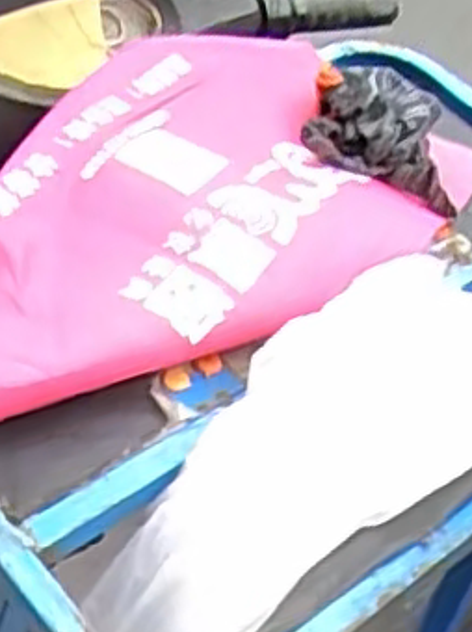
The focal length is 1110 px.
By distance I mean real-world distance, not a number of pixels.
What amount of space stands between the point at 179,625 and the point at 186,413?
12.9 cm

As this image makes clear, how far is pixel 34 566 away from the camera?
0.596 metres

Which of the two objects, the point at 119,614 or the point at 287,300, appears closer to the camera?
the point at 119,614

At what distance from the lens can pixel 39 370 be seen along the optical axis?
626 millimetres

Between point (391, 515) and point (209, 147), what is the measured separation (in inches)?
11.79

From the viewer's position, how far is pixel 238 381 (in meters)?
0.709

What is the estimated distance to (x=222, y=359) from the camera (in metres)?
0.706

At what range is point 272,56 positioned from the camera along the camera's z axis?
888 mm

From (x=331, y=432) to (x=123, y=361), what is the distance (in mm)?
130

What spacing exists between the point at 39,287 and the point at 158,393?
0.098 meters

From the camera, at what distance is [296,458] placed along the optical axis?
25.68 inches

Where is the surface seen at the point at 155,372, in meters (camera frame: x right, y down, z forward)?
(-0.050, 0.035, 0.680)

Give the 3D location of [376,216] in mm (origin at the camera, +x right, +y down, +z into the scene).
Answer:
(96, -68, 772)

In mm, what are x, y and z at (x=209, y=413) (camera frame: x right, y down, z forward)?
(-17, 60, 678)

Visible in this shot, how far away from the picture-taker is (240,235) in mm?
724

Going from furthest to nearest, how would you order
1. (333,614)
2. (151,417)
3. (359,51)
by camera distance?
(359,51), (151,417), (333,614)

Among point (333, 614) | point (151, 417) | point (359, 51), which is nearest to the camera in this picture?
point (333, 614)

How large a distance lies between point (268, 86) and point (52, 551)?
16.28 inches

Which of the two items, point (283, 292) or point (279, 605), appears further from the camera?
point (283, 292)

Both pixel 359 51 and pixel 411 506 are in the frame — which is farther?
pixel 359 51

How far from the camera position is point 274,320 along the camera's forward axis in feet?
2.271

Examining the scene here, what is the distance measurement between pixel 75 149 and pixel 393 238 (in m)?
0.222

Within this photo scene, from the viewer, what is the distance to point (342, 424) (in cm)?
65.8
